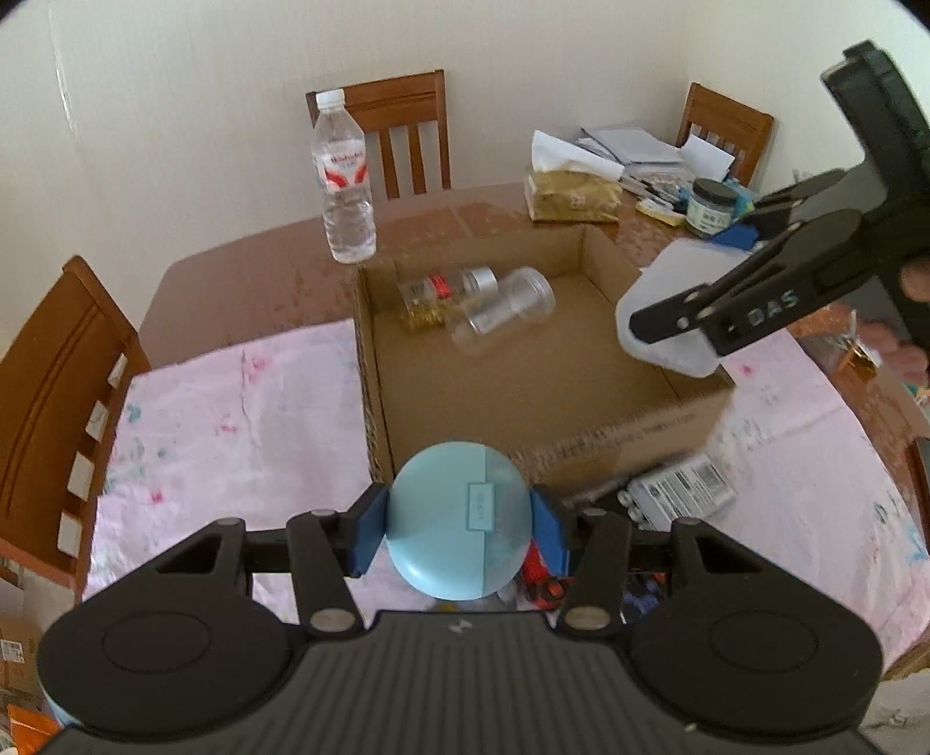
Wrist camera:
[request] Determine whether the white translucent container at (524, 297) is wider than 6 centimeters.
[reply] No.
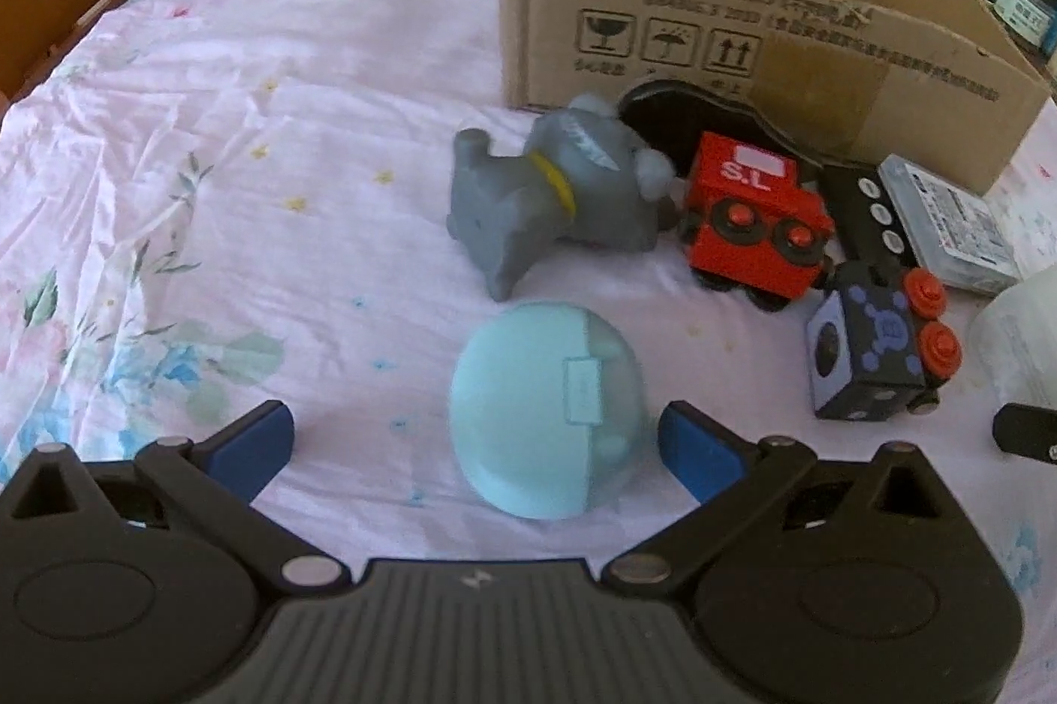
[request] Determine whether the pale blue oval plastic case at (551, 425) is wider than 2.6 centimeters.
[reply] Yes.
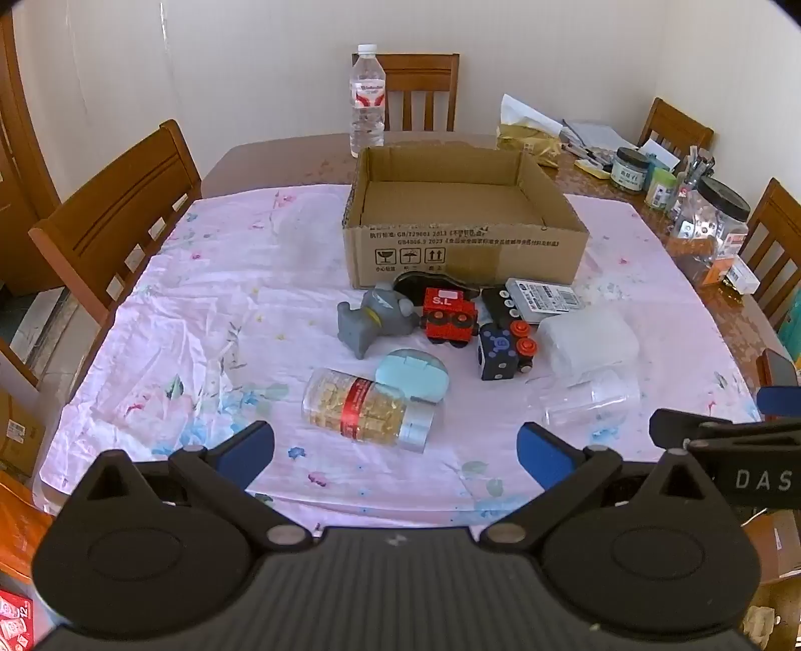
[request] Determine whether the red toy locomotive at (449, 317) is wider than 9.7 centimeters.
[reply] No.
